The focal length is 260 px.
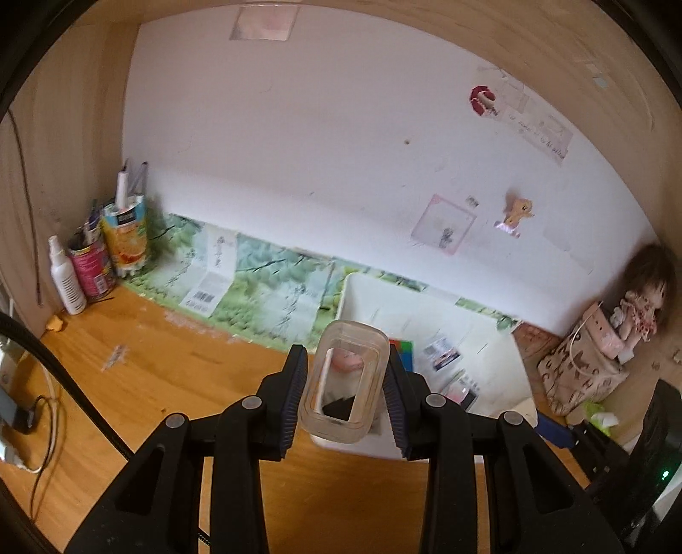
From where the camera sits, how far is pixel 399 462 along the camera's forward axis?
269mm

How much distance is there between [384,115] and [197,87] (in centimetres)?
26.0

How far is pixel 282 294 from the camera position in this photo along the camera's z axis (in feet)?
1.424

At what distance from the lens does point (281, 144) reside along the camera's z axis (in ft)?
0.964

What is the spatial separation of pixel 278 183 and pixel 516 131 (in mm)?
325

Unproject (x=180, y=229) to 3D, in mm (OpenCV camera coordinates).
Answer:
(-277, -95, 384)

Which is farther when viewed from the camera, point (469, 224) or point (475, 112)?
point (469, 224)

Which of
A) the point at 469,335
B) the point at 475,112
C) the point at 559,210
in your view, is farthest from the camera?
the point at 469,335

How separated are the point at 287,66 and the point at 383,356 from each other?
0.328 metres

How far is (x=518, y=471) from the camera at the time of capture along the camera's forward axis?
4.3cm

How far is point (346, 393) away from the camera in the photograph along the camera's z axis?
12.75 inches

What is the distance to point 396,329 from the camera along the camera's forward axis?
0.444m

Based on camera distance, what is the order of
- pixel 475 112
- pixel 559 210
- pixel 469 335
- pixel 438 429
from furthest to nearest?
pixel 469 335
pixel 559 210
pixel 475 112
pixel 438 429

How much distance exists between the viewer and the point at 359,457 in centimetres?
26.5

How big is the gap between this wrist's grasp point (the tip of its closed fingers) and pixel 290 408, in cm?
5.3

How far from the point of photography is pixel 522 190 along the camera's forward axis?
281 mm

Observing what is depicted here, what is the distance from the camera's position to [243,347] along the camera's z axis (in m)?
0.339

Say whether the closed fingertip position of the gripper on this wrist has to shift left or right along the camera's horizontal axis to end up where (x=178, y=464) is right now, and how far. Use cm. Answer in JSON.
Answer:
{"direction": "left", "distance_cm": 4.3}

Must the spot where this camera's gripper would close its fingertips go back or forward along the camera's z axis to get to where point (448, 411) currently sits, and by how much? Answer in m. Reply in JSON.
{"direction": "back", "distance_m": 0.060}

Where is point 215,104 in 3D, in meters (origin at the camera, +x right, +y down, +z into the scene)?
(-0.170, -0.243, 0.260)

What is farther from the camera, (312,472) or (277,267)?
(277,267)

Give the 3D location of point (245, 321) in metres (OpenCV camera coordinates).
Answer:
(-0.145, 0.055, 0.374)

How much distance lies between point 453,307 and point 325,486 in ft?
1.072

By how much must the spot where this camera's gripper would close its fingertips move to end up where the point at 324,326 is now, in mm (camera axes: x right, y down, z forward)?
(-27, 30, 282)

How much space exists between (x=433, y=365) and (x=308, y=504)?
262 mm

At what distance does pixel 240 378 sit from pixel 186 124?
36.3 cm
